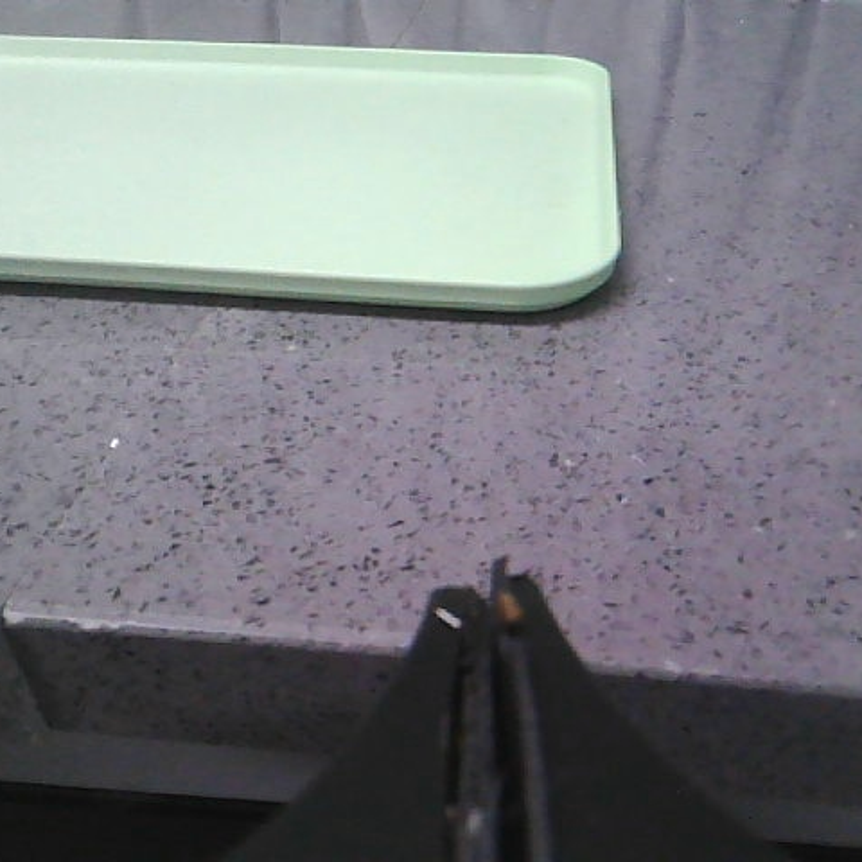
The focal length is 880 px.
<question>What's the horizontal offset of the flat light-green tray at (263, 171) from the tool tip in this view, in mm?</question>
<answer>90 mm to the left or so.</answer>
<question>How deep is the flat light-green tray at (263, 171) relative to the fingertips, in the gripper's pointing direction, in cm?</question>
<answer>27.6 cm from the fingertips.</answer>
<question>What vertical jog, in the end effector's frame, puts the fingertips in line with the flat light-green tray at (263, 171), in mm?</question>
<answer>You'd move 35 mm up.</answer>
